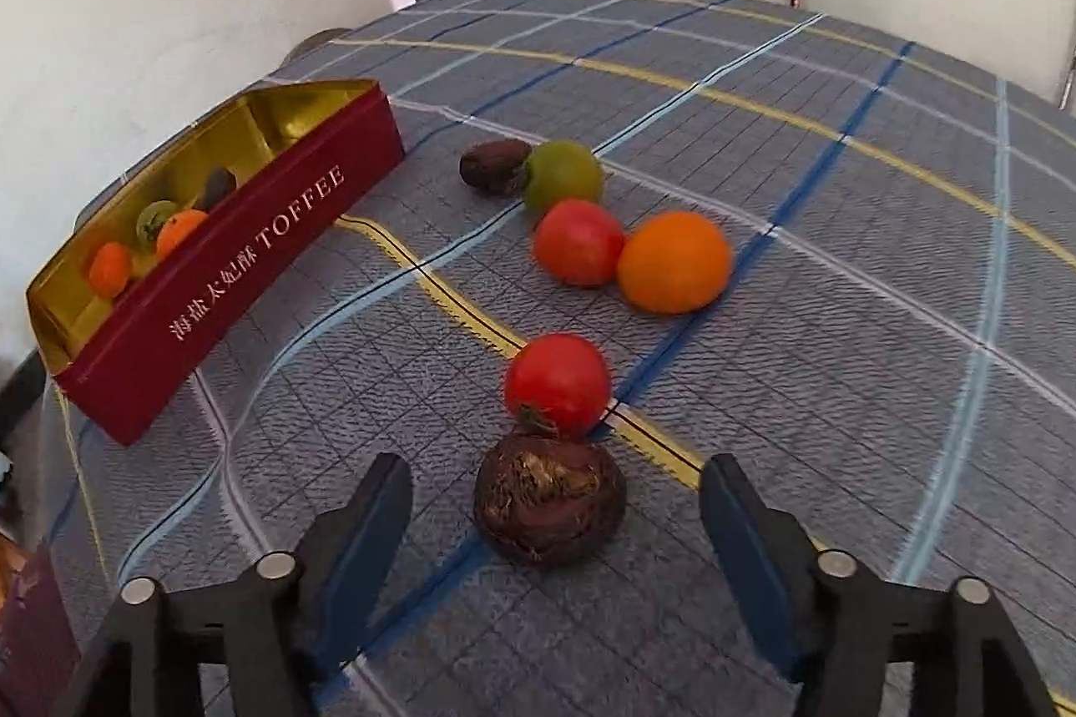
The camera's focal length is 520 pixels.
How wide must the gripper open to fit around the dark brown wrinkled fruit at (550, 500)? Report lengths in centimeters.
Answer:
3.8
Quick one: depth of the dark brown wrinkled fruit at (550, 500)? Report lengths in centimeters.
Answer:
12.0
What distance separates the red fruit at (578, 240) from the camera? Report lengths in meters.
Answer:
0.179
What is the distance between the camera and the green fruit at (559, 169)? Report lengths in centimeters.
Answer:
20.1
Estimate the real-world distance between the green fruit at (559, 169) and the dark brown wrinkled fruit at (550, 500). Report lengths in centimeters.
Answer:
13.4
